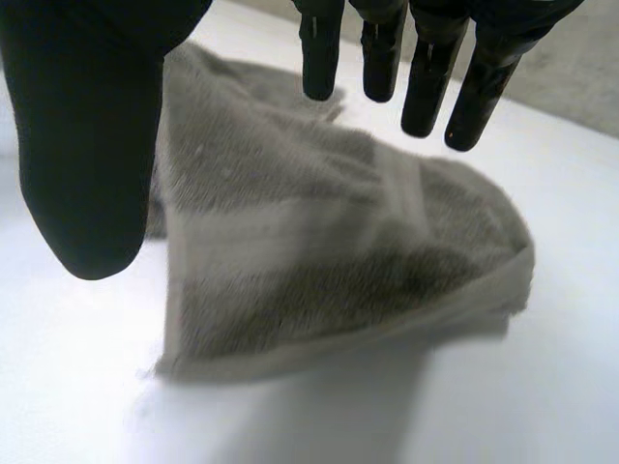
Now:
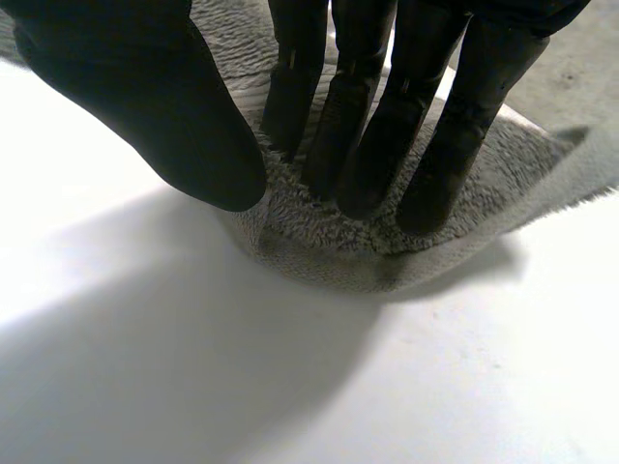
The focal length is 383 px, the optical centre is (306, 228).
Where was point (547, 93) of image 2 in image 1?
[527, 74]
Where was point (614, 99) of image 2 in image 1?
[590, 67]
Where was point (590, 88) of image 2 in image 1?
[565, 62]
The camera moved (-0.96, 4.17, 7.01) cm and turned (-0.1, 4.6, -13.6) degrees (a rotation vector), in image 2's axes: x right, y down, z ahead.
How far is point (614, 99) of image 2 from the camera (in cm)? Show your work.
Same point in image 1: (590, 67)
Lens distortion: small
Without the rotation = (590, 67) rotated by (0.1, -4.6, 13.6) degrees = (573, 139)
Disparity in x = 573 − 614 = -41 px
Pixels from centre = 573 − 306 = 267 px
Depth = (focal length × move right − pixels from centre × move ahead) ÷ disparity = (383 × (-0.96) − 267 × 7.01) ÷ (-41) = (-367.68 − 1871.67) ÷ (-41) = -2239.35 ÷ (-41) = 54.6 cm
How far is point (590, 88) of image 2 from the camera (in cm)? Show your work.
Same point in image 1: (565, 62)
Lens distortion: small
Without the rotation = (565, 62) rotated by (0.1, -4.6, 13.6) degrees = (552, 129)
Disparity in y = 129 − 88 = 41 px
Pixels from centre = 129 − 228 = -99 px
Depth = (focal length × move down − pixels from centre × move ahead) ÷ disparity = (383 × 4.17 − (-99) × 7.01) ÷ 41 = (1597.11 − (-693.99)) ÷ 41 = 2291.1 ÷ 41 = 55.9 cm
